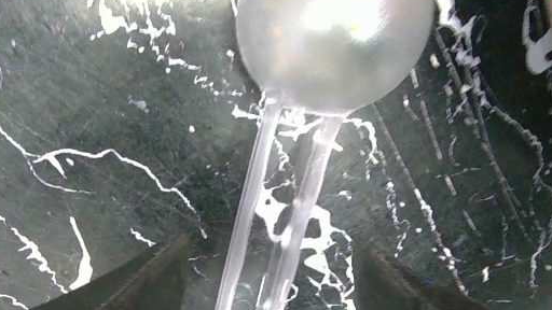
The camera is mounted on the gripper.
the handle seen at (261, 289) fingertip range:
4.4 cm.
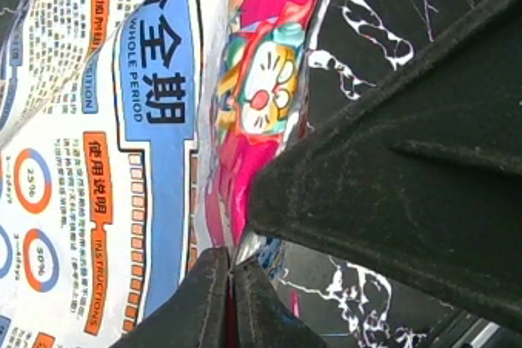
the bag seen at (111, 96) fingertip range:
7.2 cm.
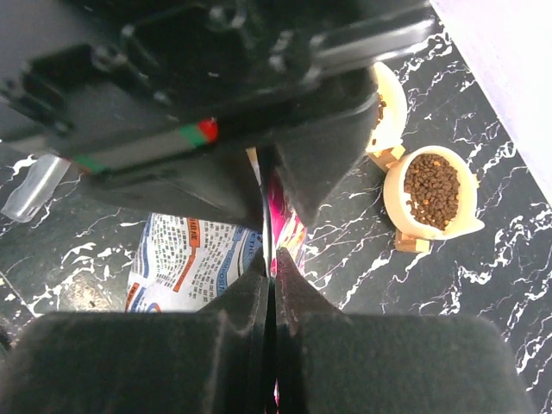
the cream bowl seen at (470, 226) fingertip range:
39.5 cm.
